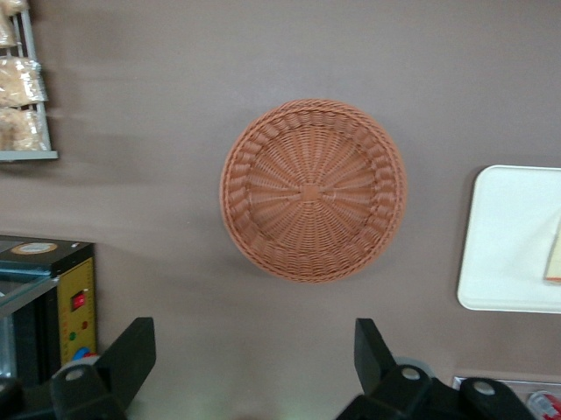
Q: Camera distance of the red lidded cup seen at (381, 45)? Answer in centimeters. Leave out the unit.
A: not found
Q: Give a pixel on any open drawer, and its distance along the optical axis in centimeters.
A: open drawer not visible
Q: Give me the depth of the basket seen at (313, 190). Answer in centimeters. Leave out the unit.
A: 58.0
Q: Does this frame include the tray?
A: yes
